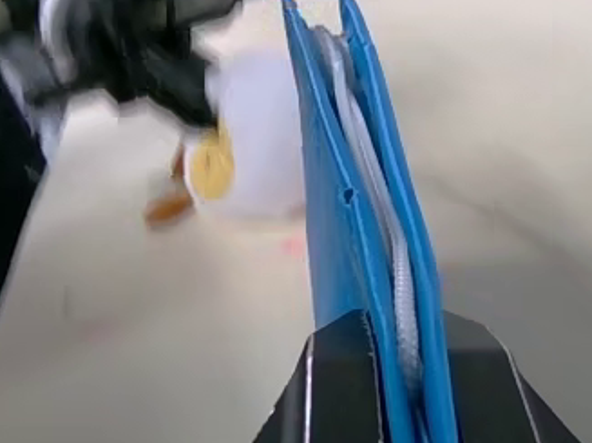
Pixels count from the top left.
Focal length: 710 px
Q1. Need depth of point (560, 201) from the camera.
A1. 240 mm

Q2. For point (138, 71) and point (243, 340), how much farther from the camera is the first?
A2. 99 mm

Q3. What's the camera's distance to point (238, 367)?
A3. 215 mm

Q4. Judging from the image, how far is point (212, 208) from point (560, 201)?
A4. 138 mm

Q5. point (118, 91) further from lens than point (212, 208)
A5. Yes

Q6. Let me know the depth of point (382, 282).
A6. 81 mm

